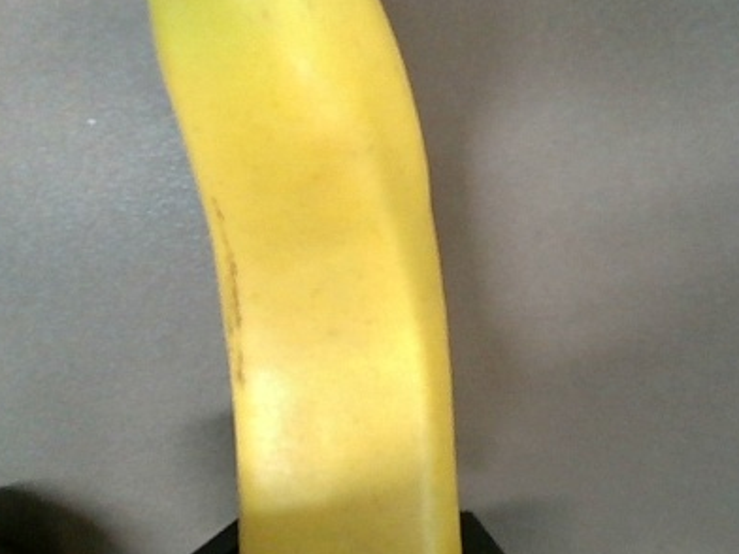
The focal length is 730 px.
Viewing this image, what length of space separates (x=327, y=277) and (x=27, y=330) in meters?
0.101

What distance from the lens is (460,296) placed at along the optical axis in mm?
146

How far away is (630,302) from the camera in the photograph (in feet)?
0.458

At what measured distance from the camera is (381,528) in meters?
0.100

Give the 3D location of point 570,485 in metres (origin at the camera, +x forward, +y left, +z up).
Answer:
(0.152, -0.043, -0.044)

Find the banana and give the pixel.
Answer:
(332,396)

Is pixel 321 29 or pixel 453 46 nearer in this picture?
pixel 321 29

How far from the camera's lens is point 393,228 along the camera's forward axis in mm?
98

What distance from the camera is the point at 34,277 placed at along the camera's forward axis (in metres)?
0.164

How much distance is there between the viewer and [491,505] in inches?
6.18

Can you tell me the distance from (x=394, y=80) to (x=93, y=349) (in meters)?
0.101

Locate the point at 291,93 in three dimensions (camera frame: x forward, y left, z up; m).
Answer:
(0.093, 0.010, 0.023)

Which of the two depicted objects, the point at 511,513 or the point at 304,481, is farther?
the point at 511,513

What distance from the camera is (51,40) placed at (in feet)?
0.485

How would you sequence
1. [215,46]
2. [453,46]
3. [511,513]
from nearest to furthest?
[215,46]
[453,46]
[511,513]

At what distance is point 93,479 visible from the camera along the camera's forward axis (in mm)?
176

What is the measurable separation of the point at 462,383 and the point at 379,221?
6.4cm

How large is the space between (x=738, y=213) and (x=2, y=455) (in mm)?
172
